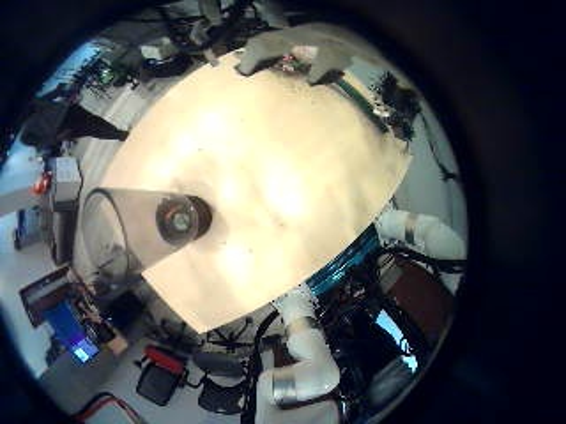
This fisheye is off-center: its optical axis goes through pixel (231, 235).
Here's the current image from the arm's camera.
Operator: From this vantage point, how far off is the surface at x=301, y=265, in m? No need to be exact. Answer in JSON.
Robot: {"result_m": 0.33}
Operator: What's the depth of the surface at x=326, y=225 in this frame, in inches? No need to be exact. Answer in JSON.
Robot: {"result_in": 12}
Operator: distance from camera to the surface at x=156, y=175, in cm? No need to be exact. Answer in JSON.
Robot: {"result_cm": 35}
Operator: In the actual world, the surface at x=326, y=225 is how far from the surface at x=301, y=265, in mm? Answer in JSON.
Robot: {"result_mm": 129}
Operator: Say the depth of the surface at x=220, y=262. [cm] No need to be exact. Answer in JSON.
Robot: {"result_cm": 37}
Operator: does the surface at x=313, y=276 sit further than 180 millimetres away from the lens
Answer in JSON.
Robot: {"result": true}
